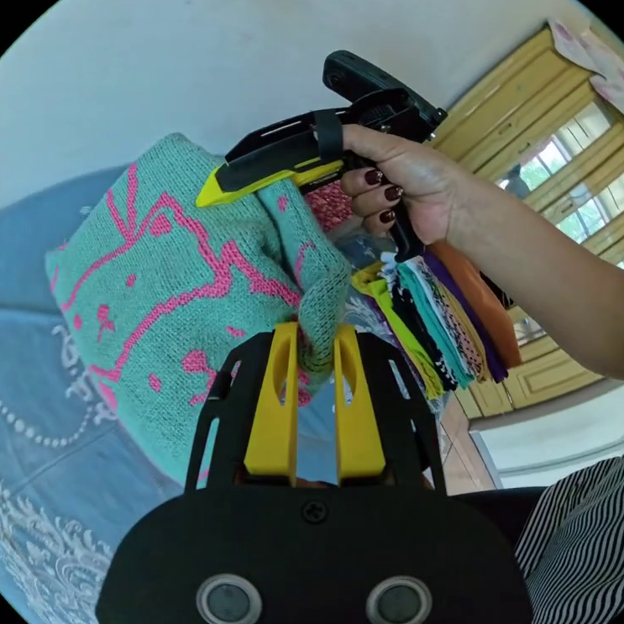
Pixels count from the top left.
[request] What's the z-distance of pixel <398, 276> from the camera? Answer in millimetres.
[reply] approximately 676 mm
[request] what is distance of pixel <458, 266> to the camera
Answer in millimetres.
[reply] approximately 564 mm
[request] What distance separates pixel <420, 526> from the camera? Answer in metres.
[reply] approximately 0.038 m
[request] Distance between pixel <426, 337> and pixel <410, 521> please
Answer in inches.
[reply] approximately 26.5 in
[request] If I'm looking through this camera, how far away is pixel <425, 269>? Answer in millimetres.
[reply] approximately 607 mm
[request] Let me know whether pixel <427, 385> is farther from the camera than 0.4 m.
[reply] yes
